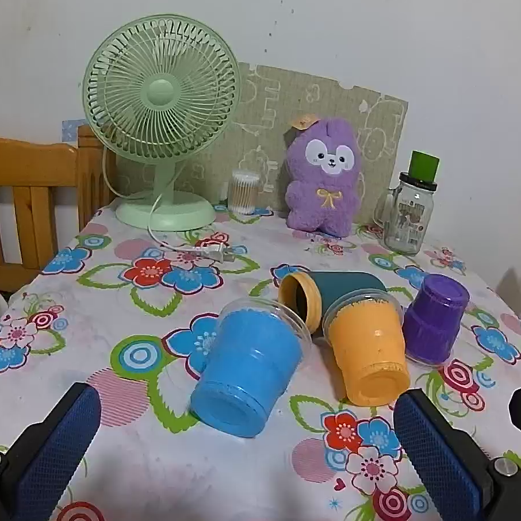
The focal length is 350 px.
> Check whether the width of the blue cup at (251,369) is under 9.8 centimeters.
yes
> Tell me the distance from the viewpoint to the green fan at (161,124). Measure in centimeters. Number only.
42.3
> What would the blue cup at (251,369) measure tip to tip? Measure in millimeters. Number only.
101
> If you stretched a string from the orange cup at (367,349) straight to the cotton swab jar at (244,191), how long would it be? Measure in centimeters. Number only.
45.0
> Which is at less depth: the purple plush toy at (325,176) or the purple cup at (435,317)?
purple cup
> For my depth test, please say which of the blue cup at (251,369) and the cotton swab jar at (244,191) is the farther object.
cotton swab jar
